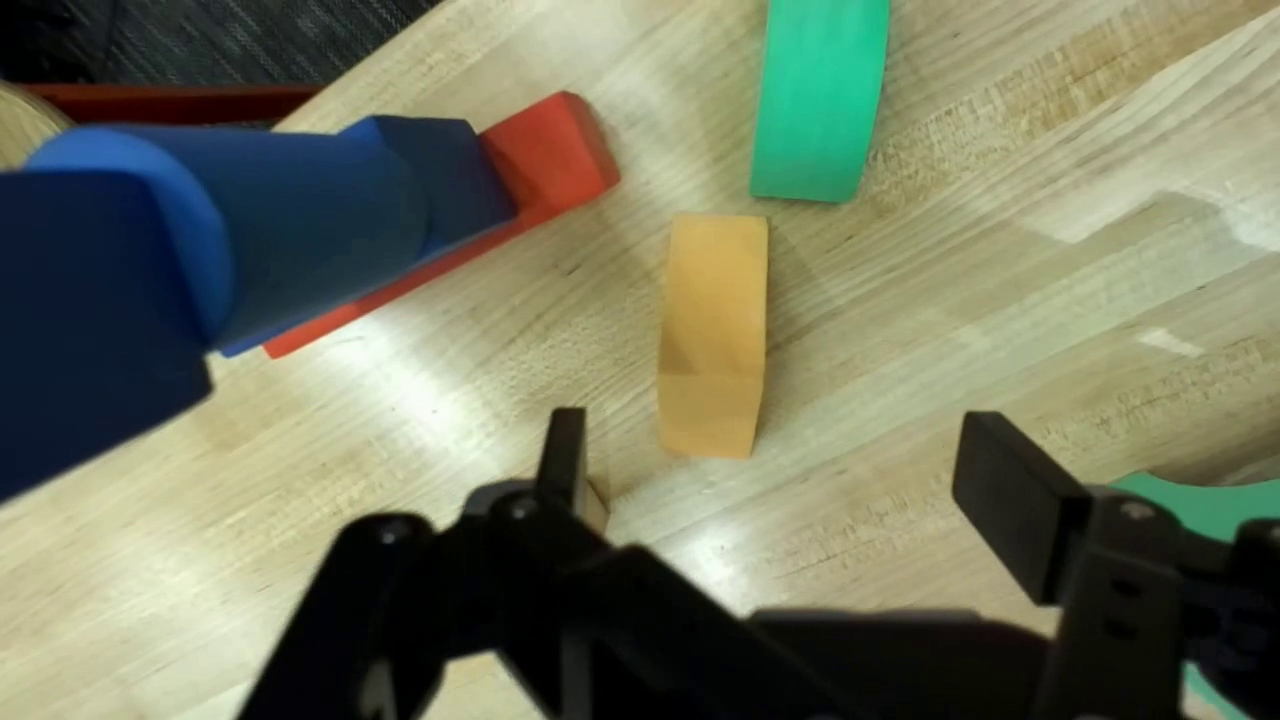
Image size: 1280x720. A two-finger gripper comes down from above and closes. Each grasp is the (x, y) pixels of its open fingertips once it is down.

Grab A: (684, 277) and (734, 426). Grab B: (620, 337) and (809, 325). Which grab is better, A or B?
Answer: B

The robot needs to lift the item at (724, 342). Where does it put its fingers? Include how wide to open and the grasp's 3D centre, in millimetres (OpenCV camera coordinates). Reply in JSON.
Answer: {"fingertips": [[636, 338], [789, 346]], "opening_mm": 59, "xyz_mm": [27, -7, 281]}

